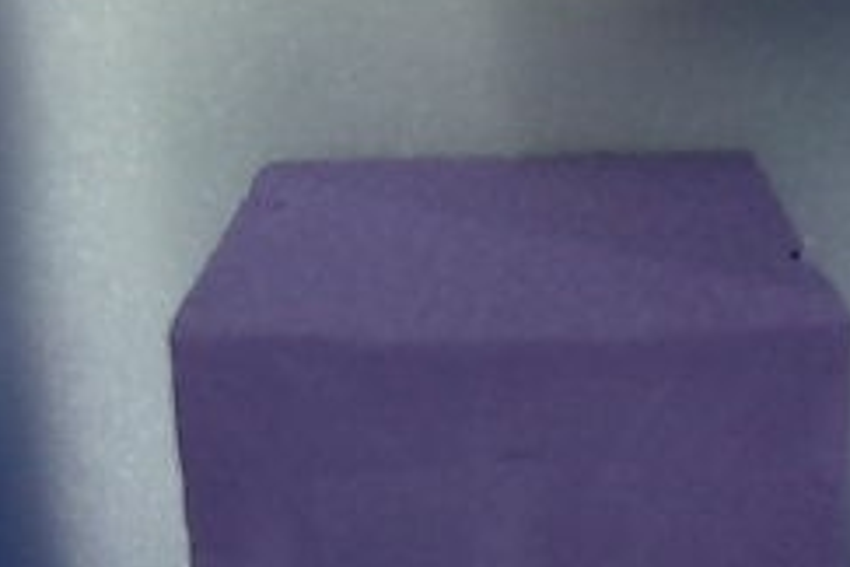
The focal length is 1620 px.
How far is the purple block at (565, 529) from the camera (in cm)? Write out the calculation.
Physical size: about 5.9 cm
Edges: (191, 540), (848, 522)
Size in pixels = sqrt((848 - 191)^2 + (540 - 522)^2) = 657 px
Depth = focal length * physical size / size in pixels = 1620 * 5.9 / 657 = 14.5 cm
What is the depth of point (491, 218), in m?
0.176
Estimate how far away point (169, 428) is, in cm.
20.8
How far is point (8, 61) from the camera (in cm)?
19.9
